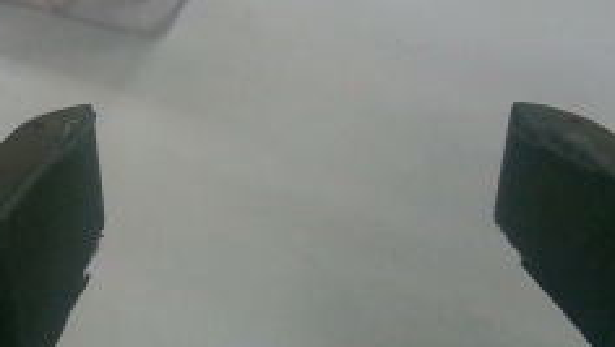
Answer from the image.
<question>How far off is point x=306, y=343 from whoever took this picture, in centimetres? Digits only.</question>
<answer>14.5</answer>
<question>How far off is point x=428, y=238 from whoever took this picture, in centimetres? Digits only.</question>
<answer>15.6</answer>
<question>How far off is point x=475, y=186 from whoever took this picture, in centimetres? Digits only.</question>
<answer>16.2</answer>
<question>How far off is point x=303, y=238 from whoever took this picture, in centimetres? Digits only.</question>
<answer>15.7</answer>
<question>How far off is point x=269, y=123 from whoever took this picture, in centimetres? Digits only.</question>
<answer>17.5</answer>
